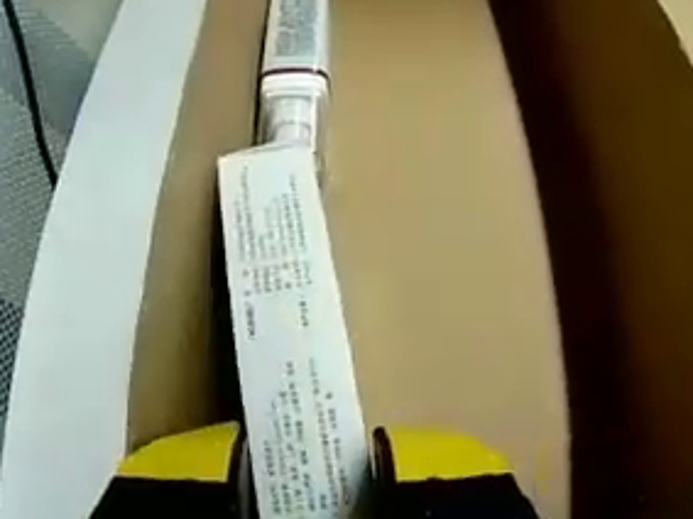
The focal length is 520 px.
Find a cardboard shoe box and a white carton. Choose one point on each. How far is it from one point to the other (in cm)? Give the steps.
Cardboard shoe box: at (610, 265), depth ≈ 17.0 cm
White carton: at (290, 326), depth ≈ 12.4 cm
Gap across the image ≈ 11.8 cm
Depth gap = 17.0 − 12.4 = 4.6 cm
Distance = √(gap across the image² + depth gap²) = √(11.8² + 4.6²) = 12.7 cm
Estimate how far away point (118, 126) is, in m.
0.240
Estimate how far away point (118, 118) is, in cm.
24.2
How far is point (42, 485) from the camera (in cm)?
15.9
